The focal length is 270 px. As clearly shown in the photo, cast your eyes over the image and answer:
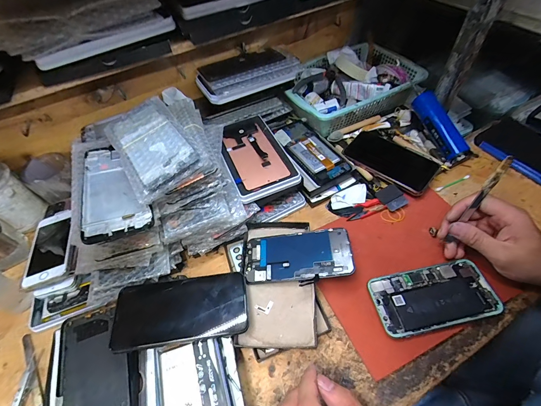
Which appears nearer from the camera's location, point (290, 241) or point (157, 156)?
point (157, 156)

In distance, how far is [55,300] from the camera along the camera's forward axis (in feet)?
1.239

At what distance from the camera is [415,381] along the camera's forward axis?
302 mm

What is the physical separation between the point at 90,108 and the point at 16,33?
168 mm

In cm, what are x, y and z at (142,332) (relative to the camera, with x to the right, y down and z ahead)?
(-14.4, 14.6, 30.5)

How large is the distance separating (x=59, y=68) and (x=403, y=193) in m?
0.516

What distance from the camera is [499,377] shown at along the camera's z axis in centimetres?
38.8

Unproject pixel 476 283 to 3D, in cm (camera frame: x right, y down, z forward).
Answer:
(26.3, 10.3, 34.7)

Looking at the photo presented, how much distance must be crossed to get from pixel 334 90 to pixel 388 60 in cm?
13.6

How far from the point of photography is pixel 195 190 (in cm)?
34.2

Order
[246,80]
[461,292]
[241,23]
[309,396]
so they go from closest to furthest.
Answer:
[309,396] < [461,292] < [241,23] < [246,80]

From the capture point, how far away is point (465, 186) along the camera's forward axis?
1.475 ft

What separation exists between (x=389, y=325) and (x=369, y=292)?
44mm

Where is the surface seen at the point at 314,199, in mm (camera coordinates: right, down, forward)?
(75, -6, 464)

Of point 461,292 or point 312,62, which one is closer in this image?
point 461,292

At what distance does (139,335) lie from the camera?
30.3cm

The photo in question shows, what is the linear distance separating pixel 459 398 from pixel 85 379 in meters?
0.518

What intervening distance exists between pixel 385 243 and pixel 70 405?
43.2 cm

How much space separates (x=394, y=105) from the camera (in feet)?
1.824

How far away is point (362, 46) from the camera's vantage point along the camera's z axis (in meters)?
0.615

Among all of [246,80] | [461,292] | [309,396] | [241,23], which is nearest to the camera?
[309,396]

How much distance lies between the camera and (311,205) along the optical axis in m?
0.464

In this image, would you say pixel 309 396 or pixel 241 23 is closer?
pixel 309 396
